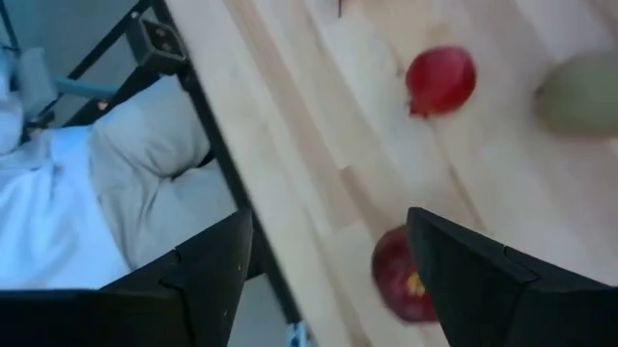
<question>Relative to the dark red apple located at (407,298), is a rightward gripper move in the camera view a move away from or toward it?
[A] toward [B] away from</question>
<answer>[A] toward</answer>
<question>To close the horizontal gap between the dark red apple and the gripper by moving only the gripper, should it be shifted left or right?
[A] left [B] right</question>
<answer>[B] right</answer>
